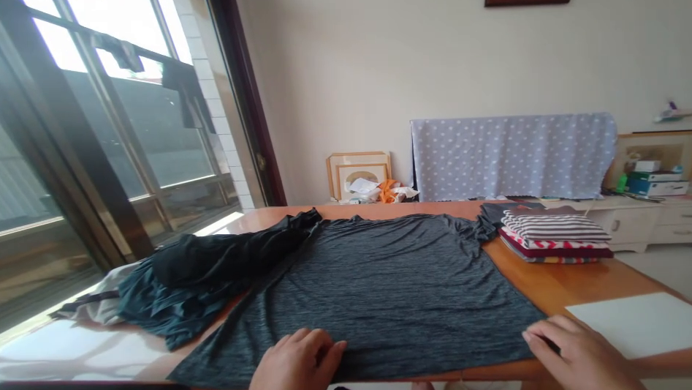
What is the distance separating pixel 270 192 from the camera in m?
1.757

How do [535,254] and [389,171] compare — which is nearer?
[535,254]

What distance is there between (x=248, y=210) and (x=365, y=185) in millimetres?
908

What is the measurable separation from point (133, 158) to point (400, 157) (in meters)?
2.805

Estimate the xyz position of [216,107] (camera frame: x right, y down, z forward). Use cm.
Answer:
(-77.2, -72.2, 157.9)

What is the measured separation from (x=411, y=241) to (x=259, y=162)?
128.7 cm

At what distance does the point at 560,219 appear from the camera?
474 mm

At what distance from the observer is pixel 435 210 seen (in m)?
0.890

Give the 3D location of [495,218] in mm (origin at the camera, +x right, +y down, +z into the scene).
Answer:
(469, 101, 662)

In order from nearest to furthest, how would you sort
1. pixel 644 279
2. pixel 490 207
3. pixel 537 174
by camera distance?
pixel 644 279 → pixel 490 207 → pixel 537 174

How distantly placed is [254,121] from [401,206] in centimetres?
116.3

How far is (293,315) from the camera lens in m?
0.477

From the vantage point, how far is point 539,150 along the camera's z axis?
1.316 metres

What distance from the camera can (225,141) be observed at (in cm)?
169.4

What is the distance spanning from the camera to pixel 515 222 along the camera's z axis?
538 millimetres

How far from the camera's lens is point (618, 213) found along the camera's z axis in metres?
1.290

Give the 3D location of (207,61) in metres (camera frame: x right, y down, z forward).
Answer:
(-0.756, -0.997, 1.434)

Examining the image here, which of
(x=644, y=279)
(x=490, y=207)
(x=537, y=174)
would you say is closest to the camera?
(x=644, y=279)

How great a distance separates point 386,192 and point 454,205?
0.701m

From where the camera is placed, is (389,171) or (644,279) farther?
(389,171)

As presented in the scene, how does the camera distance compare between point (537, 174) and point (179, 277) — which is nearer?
point (179, 277)

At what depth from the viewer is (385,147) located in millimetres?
1652

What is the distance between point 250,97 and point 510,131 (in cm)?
161.0
